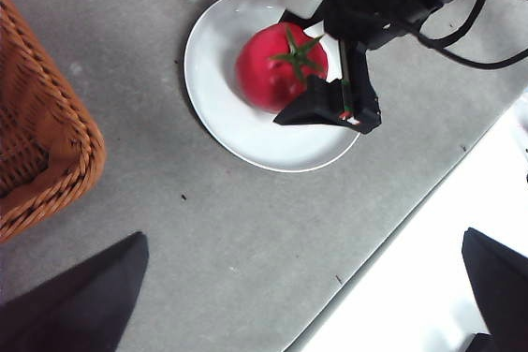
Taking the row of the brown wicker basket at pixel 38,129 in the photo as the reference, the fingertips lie below it.
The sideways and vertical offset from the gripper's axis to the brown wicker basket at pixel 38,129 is 0.196 meters left and 0.032 meters down.
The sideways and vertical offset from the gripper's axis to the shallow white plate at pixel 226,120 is 0.075 meters left and 0.049 meters down.
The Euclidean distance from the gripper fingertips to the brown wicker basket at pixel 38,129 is 0.274 meters.
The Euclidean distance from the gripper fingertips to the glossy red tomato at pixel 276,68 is 0.255 meters.
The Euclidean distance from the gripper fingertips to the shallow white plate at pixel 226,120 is 0.279 meters.
